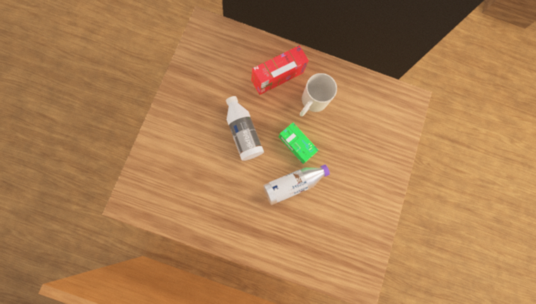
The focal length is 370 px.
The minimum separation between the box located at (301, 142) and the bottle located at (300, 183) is 0.013 m.
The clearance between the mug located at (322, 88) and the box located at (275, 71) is 0.043 m.
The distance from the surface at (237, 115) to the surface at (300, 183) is 0.240 m.
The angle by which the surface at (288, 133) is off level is 0 deg.
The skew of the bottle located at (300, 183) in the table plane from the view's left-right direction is 23 deg.
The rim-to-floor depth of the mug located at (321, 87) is 0.084 m.
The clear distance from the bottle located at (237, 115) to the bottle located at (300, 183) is 0.079 m.
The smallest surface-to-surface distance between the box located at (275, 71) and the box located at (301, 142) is 0.120 m.
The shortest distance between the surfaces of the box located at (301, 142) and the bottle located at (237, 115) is 0.057 m.
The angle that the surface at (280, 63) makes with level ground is 0 deg.
